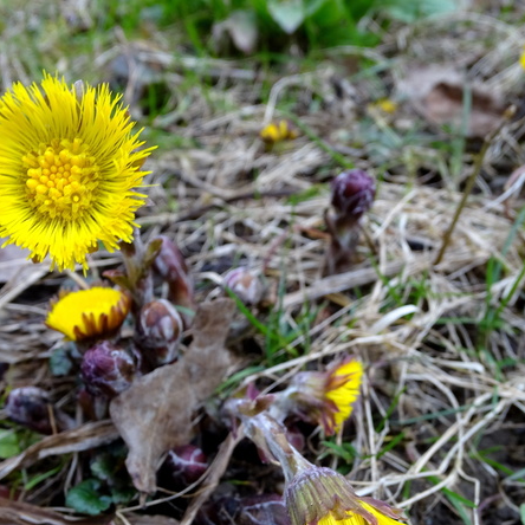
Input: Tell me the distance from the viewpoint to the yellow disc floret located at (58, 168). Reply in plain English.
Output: The yellow disc floret located at (58, 168) has a depth from the camera of 133mm.
